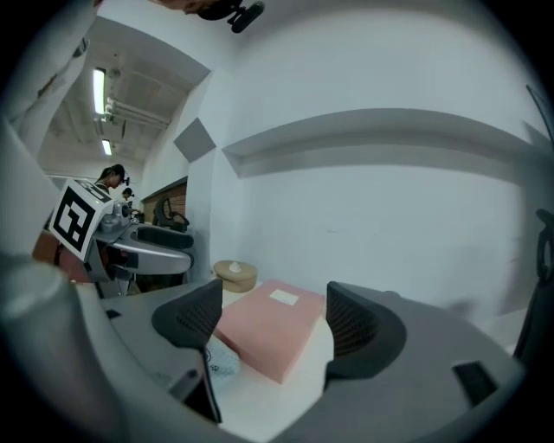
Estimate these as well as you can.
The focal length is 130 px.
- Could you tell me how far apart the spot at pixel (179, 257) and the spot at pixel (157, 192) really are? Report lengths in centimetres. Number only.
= 264.7
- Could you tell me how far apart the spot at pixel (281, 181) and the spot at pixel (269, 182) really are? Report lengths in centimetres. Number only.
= 7.5
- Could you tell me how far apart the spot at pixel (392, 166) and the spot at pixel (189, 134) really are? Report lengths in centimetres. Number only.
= 108.1
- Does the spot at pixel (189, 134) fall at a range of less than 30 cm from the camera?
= no
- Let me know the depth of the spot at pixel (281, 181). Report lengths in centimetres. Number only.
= 65.6
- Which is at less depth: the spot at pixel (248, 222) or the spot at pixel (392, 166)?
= spot at pixel (392, 166)
